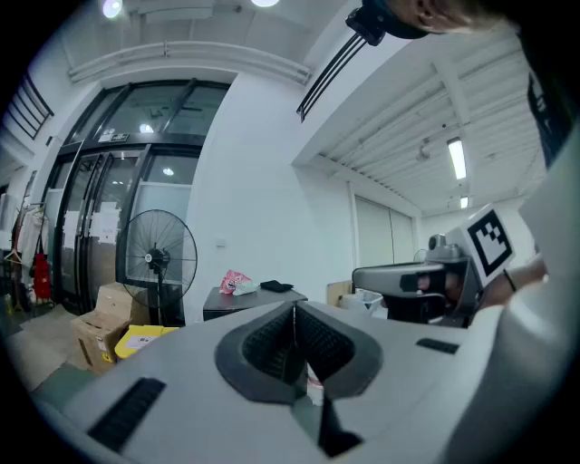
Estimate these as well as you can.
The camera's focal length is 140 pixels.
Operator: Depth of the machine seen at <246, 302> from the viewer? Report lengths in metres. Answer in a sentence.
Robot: The machine seen at <246, 302> sits 0.71 m from the camera.
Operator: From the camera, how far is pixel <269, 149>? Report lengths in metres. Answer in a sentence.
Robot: Measured from the camera, pixel <269, 149> is 1.68 m away.
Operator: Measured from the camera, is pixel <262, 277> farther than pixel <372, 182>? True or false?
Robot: False.
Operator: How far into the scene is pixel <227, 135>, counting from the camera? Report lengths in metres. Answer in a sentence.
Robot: The estimated depth of pixel <227, 135> from the camera is 1.46 m.
